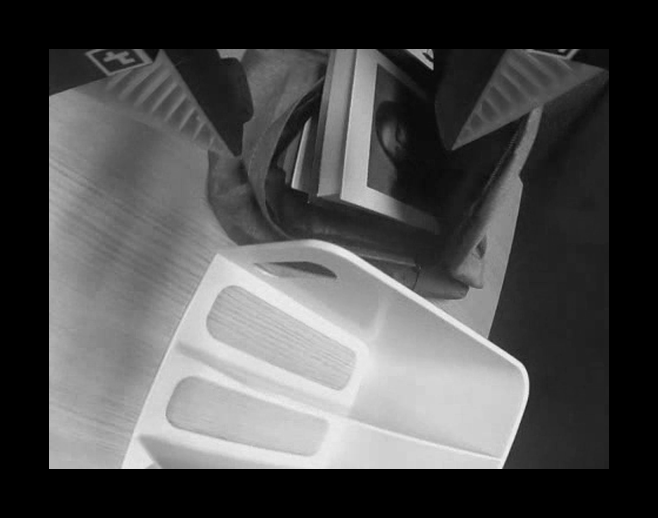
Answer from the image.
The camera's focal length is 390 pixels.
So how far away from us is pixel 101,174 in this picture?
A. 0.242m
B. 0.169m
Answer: A
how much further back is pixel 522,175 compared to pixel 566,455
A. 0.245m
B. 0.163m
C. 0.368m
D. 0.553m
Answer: C
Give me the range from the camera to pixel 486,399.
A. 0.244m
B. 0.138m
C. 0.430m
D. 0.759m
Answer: A
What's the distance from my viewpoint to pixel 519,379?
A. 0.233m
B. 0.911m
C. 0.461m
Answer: A
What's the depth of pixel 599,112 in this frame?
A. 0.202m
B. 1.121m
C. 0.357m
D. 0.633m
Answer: D
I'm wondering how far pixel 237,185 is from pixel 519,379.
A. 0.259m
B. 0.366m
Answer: A
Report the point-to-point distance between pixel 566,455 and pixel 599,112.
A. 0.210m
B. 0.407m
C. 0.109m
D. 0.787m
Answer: D
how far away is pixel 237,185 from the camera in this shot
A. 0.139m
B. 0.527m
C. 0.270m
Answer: C
